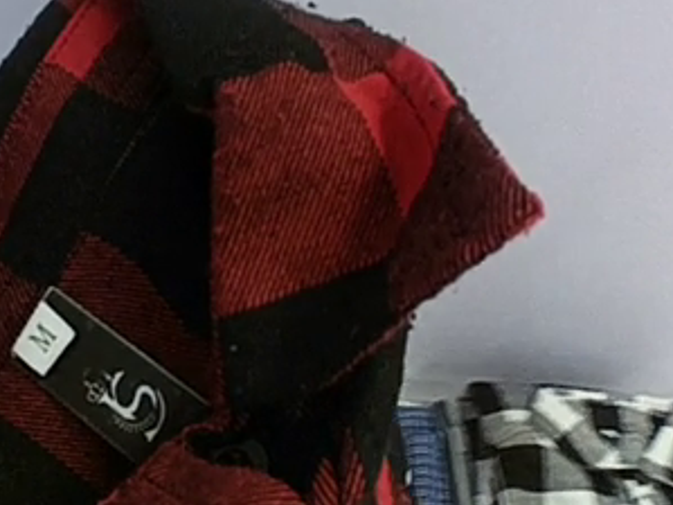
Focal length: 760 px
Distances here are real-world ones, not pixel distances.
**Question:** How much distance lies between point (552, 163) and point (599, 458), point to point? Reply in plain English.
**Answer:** Looks like 9.2 inches.

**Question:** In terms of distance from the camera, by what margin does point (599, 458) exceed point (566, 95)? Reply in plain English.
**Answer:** Around 3.7 inches deeper.

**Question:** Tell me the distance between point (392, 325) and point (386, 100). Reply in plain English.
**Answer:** My estimate is 1.4 inches.

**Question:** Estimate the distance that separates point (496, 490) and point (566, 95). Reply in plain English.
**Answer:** approx 11.2 inches

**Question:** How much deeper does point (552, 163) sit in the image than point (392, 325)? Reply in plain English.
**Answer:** Point (552, 163) sits 15.5 inches further back.

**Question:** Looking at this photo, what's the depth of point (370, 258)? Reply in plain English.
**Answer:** That's 4.4 inches.

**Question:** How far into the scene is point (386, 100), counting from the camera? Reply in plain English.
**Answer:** I'd estimate 4.5 inches.

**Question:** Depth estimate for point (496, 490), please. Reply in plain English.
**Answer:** It's about 21.0 inches away.

